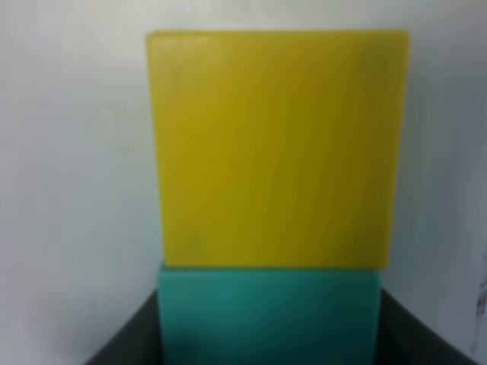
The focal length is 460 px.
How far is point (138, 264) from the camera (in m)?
0.12
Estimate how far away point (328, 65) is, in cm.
7.7
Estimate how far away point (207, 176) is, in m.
0.08
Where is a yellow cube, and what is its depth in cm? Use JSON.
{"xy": [277, 148], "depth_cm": 8.0}
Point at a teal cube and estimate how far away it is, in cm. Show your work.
Location: (270, 316)
Edges: (160, 317), (377, 317)
Size in pixels = 377 - 160 = 217 px
Real size: about 4.2 cm
Distance = focal length * real size / size in pixels = 460 * 4.2 / 217 = 8.9 cm
